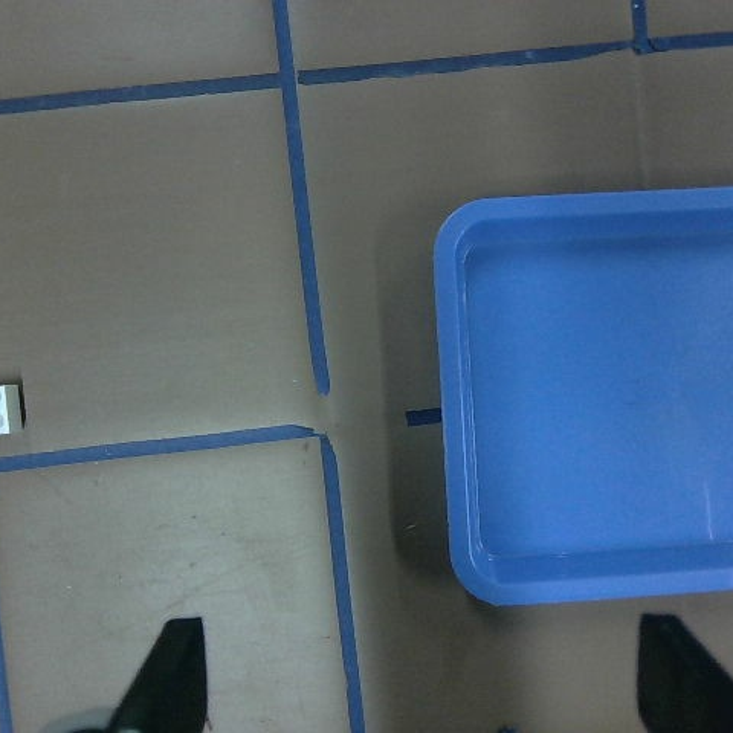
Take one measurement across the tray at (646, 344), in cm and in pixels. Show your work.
True size ~ 26.3 cm
Edge pixels: (643, 191), (662, 592)
Apparent size = sqrt((662 - 643)**2 + (592 - 191)**2) = 401 px
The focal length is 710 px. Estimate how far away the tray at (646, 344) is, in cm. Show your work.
Depth = focal length * true size / apparent size = 710 * 26.3 / 401 = 46.6 cm
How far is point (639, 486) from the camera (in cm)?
49.4
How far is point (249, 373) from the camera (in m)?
0.486
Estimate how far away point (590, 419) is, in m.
0.492
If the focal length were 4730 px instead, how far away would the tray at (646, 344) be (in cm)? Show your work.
Depth = focal length * true size / apparent size = 4730 * 26.3 / 401 = 310.2 cm
